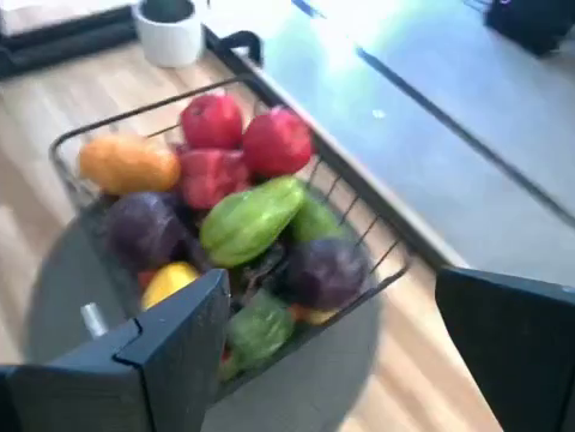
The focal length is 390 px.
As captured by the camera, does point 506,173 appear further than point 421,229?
Yes

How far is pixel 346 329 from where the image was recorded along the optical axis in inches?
16.48

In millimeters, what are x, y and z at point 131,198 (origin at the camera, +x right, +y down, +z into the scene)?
(-127, -14, 317)

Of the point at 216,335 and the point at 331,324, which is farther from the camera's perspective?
the point at 331,324

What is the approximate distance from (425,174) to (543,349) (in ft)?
5.815

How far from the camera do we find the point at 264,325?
0.954ft

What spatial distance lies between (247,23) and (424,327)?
62.8 cm

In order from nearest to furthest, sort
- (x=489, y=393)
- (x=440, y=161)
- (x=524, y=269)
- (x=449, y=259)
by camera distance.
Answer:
1. (x=489, y=393)
2. (x=449, y=259)
3. (x=524, y=269)
4. (x=440, y=161)

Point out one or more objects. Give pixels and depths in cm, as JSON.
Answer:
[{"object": "basket", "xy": [68, 136], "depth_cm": 37.1}]

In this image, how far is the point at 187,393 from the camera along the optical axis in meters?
0.073

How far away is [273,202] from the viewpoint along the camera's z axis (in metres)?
0.342

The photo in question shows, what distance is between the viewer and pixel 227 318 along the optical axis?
10.3 centimetres

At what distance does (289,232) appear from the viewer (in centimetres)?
37.9

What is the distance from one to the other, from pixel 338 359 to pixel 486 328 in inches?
13.51

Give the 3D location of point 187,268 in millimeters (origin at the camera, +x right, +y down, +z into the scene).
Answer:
(-85, 45, 333)

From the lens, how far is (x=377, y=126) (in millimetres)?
1866

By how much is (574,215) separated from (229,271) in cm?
191.9

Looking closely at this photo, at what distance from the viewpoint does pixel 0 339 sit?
37.9 cm
